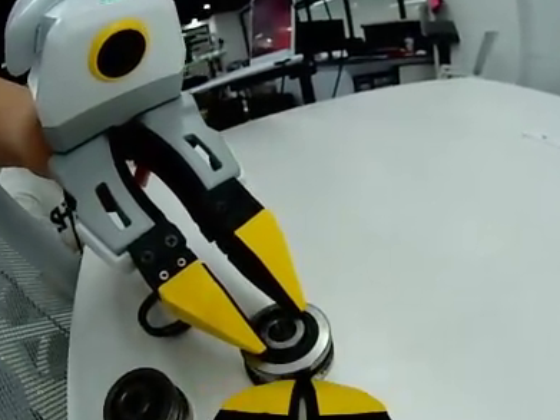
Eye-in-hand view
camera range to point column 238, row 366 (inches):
5.3
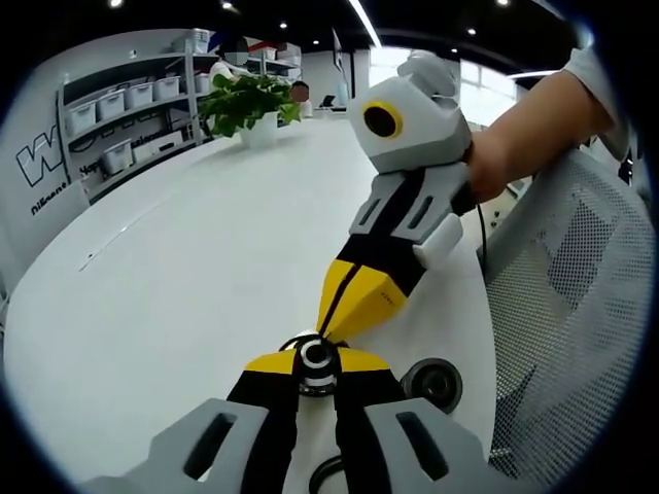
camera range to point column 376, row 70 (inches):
143.9
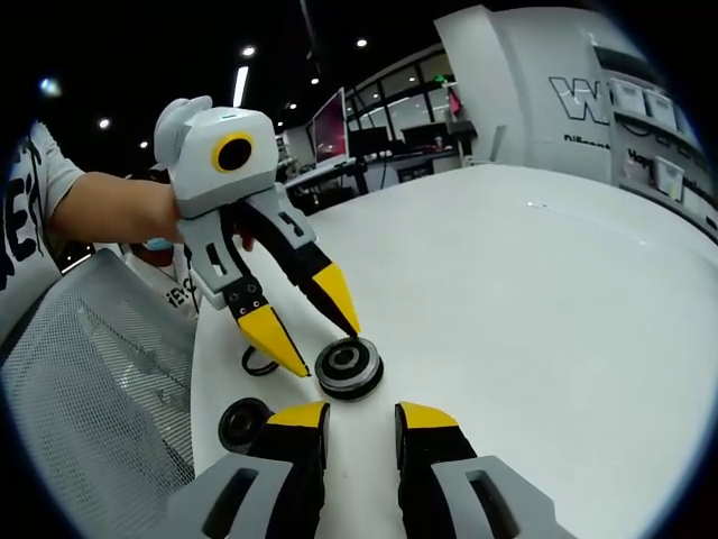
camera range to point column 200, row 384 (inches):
6.7
